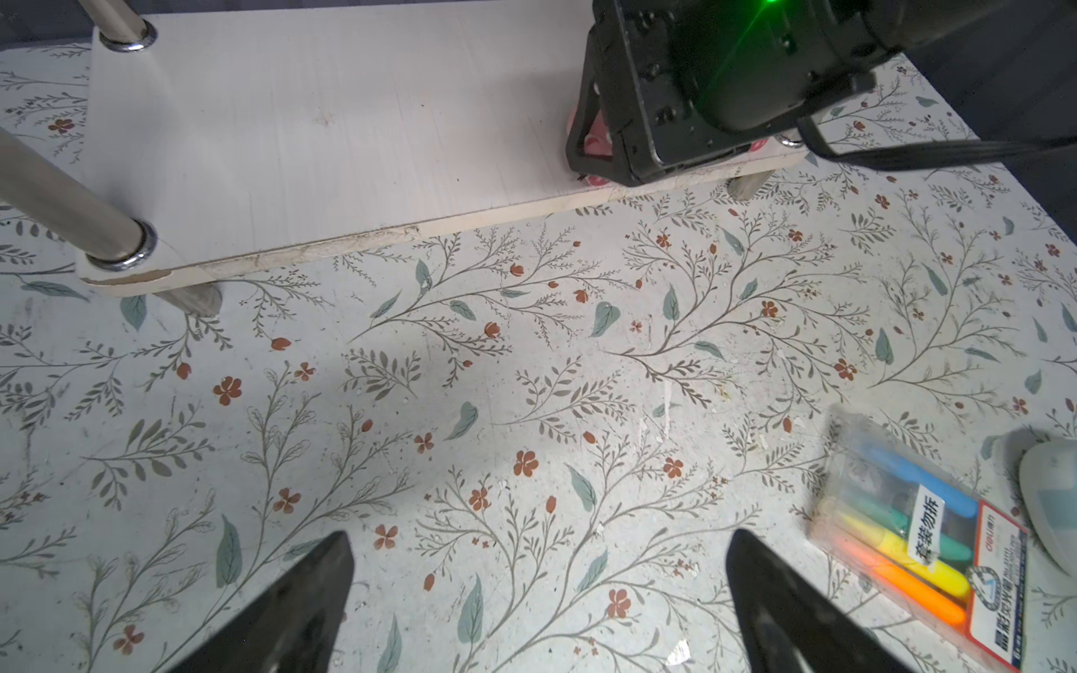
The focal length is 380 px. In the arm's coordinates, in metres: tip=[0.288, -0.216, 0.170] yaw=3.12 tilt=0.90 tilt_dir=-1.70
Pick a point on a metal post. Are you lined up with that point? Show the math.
Metal post: at (129, 33)
Spot straight below the gripper: (503, 535)
Error right in the picture ≈ -0.252 m
Error up in the picture ≈ 0.277 m
Picture right, in the arm's axes = (cos(yaw), sin(yaw)) = (cos(3.12), sin(3.12)) = (-1.000, 0.022)
Picture up, in the arm's axes = (-sin(yaw), cos(yaw)) = (-0.022, -1.000)
Move = error right × picture right + error up × picture up = -0.252 × (-1.000, 0.022) + 0.277 × (-0.022, -1.000) = (0.246, -0.283) m
New position = tip + move = (0.288, -0.216) + (0.246, -0.283) = (0.534, -0.499) m
Length of the move = √(0.246² + (-0.283)²) = 0.375 m
Lined up (within 0.02 m)? 0.375 ≥ 0.02, so no
